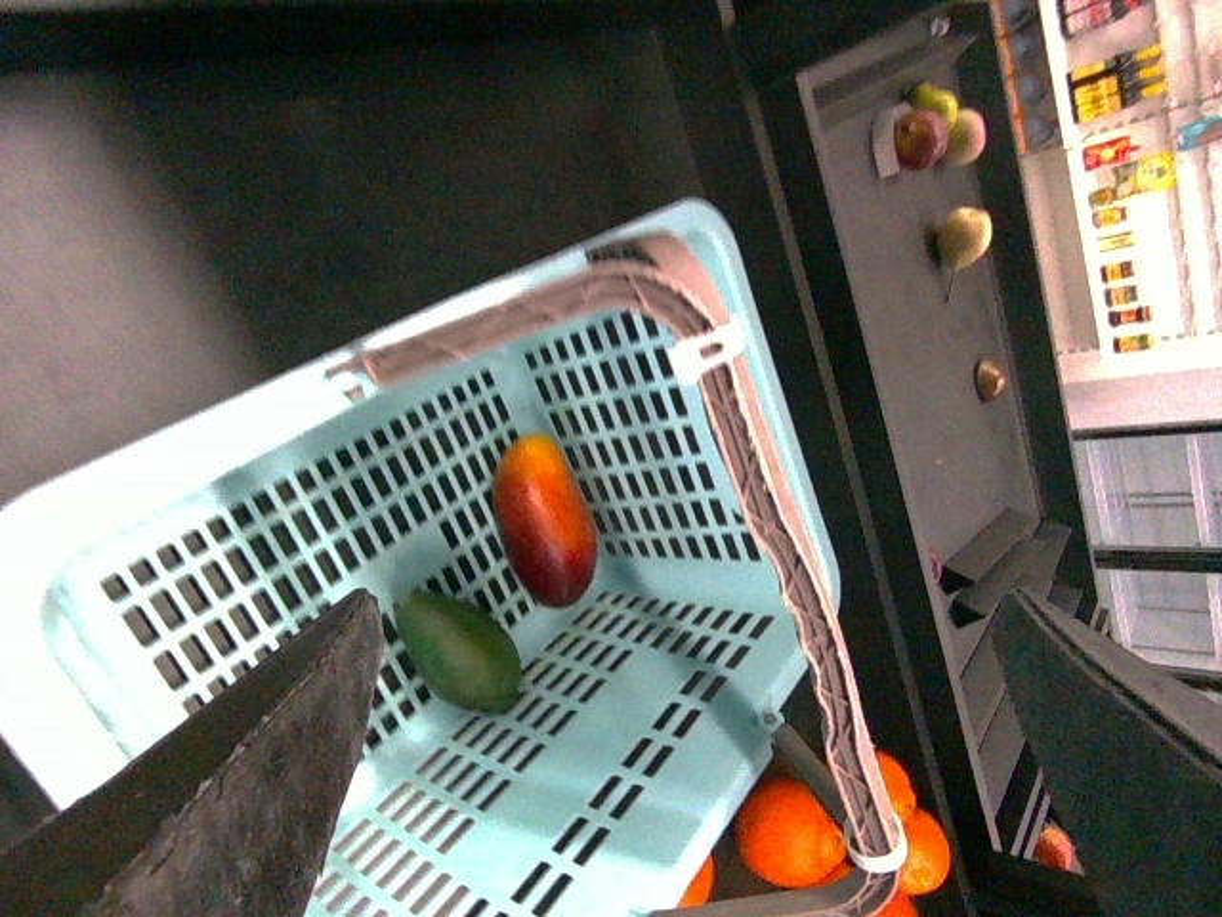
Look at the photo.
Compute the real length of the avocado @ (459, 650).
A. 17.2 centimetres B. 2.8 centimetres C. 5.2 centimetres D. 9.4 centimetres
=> D
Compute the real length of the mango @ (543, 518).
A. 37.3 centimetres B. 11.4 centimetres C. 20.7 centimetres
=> B
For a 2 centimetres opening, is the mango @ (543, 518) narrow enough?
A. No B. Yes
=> A
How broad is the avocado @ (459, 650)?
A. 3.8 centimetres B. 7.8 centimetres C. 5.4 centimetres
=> C
